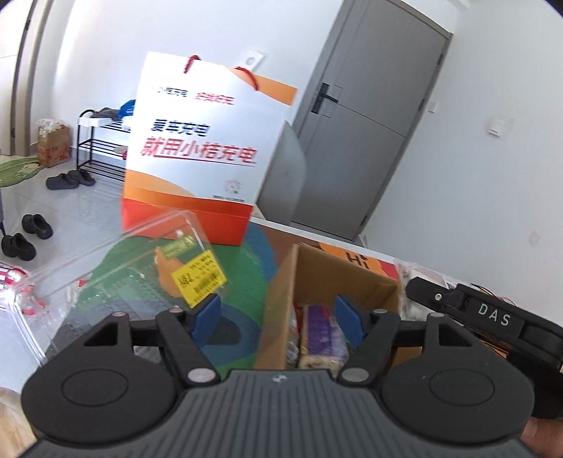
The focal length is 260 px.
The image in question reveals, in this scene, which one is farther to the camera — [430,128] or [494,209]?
[430,128]

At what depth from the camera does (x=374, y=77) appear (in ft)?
4.989

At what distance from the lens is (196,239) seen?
271 millimetres

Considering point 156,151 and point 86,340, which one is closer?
point 86,340

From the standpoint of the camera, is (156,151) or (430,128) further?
(430,128)

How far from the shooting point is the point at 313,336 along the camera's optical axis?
26.2cm

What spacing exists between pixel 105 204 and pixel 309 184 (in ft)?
4.962

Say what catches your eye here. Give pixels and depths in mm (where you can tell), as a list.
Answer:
- box [278, 310]
- clear plastic clamshell [105, 271]
- purple wrapped bar [322, 329]: 271 mm

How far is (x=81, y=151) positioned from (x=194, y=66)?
2.222m

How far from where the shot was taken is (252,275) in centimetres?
39.1

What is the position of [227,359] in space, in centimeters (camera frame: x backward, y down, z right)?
(-26.1, 13.5, -5.5)

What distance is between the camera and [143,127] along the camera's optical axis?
0.275 meters

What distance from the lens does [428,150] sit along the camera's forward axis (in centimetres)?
150.5

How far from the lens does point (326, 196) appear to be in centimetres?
203.4

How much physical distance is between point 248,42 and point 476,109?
4.912 ft

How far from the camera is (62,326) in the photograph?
0.198m

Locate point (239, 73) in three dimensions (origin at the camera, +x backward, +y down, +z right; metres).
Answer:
(-0.276, -0.200, -0.048)

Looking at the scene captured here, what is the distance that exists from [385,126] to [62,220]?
232.3cm
